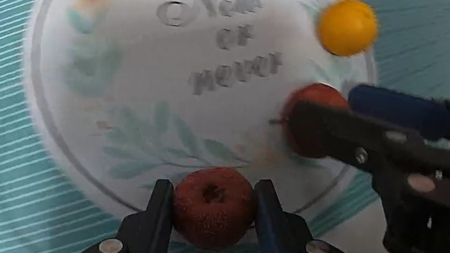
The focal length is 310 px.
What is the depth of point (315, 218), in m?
0.141
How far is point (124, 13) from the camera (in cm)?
14.7
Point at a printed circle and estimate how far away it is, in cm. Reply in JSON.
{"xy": [160, 73], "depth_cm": 14.3}
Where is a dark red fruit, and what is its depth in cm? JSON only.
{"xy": [213, 207], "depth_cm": 10.3}
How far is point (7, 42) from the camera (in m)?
0.129
